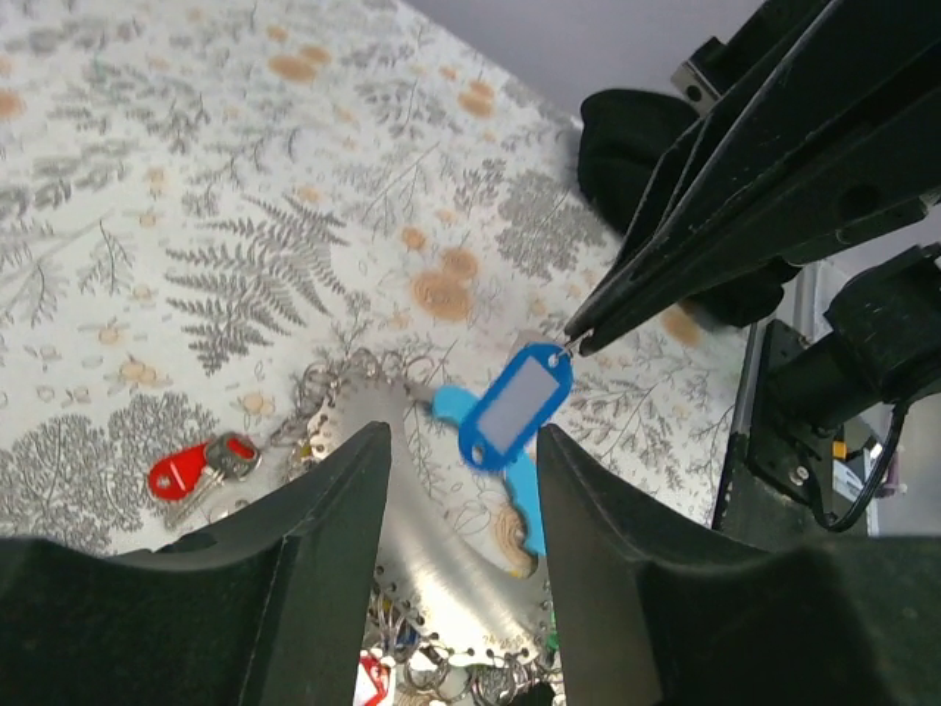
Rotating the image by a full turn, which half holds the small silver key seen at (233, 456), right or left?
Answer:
left
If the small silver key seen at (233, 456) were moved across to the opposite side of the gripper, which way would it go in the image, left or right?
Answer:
right
